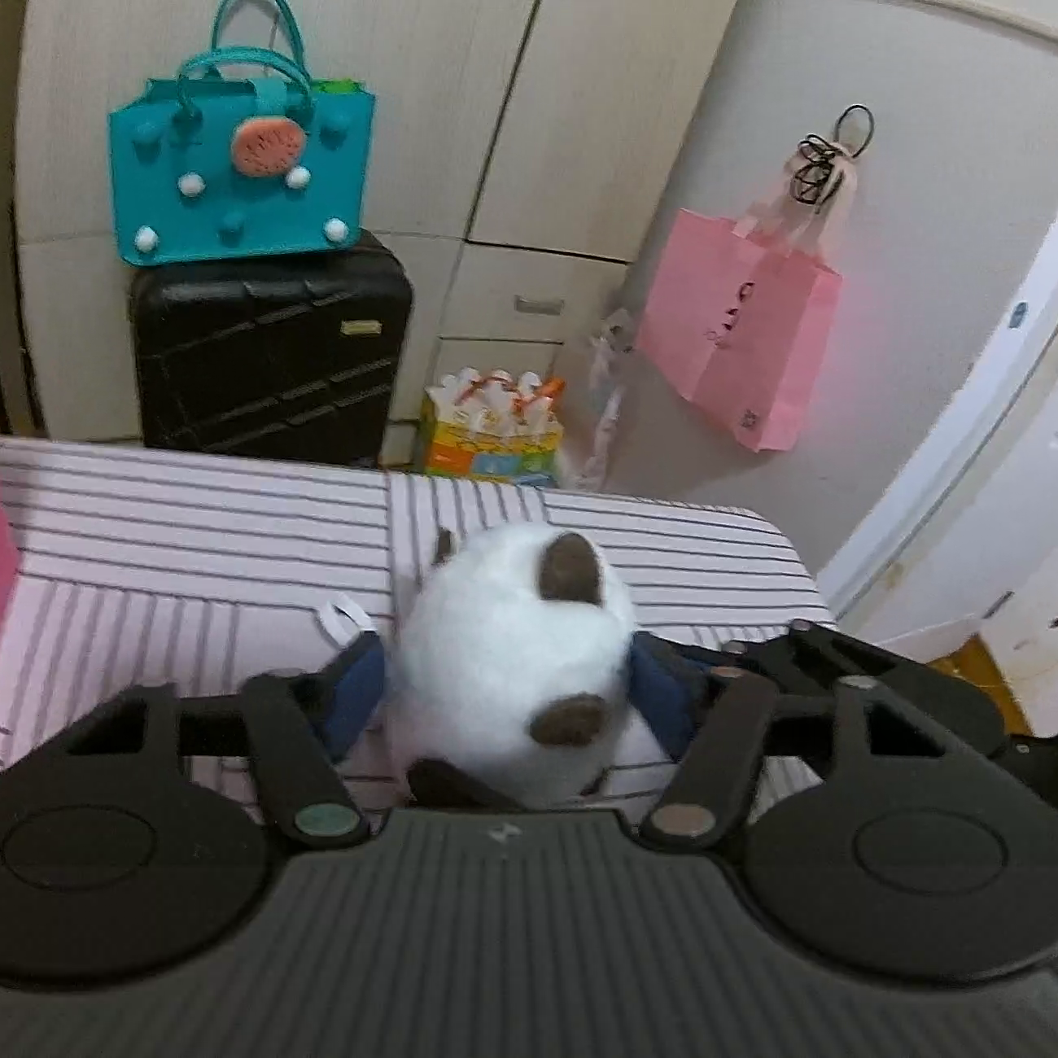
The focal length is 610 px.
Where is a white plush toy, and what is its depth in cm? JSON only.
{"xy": [515, 637], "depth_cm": 13.6}
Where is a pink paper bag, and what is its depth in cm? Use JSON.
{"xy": [741, 306], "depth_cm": 76.2}
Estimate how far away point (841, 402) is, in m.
0.686
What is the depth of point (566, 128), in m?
0.820
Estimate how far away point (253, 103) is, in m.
0.498
